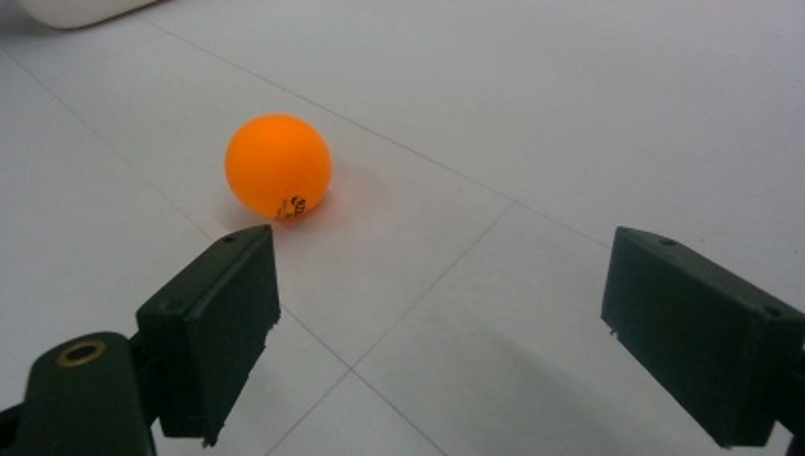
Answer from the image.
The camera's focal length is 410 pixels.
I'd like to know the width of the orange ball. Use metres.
0.039 m
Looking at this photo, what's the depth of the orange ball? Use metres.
0.146 m
